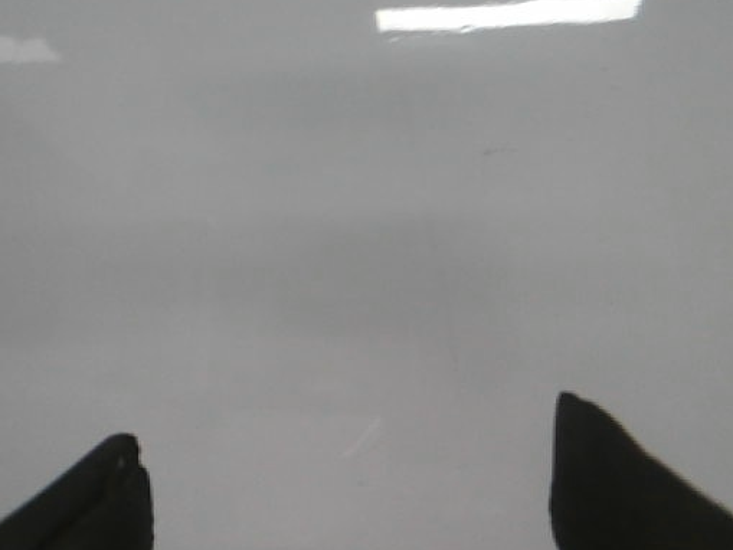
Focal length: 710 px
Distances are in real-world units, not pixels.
Q: Can you measure the point at (66, 300) to the point at (520, 149)? A rough figure will do. Say it as you would aloud.
A: Two hundred twenty-five millimetres.
Q: I want the one farther from the camera, the point at (174, 546) or the point at (657, 187).
A: The point at (174, 546).
Q: Along the viewing direction, how far away is the point at (520, 149)? A rough figure will do. Say it as you would aloud.
A: Two hundred ninety-nine millimetres.
Q: What distance is the point at (66, 300) from the camera at? A rough figure will do. Say it as you would aloud.
A: Three hundred forty-four millimetres.
Q: Checking: how far is the point at (491, 197) from my camera right now? A rough figure will do. Say it as you would aloud.
A: Three hundred five millimetres.
Q: How far into the scene is the point at (144, 133), counting from the camera? A rough figure will do. Say it as you would aloud.
A: Three hundred fourteen millimetres.
Q: Measure the straight-line distance from the point at (491, 197) to the point at (280, 205). A rough figure will do. Say it as you would aloud.
A: Ninety-three millimetres.
Q: distance from camera to the point at (280, 205)? A rough figure will do. Say it as you would aloud.
A: Three hundred sixteen millimetres.
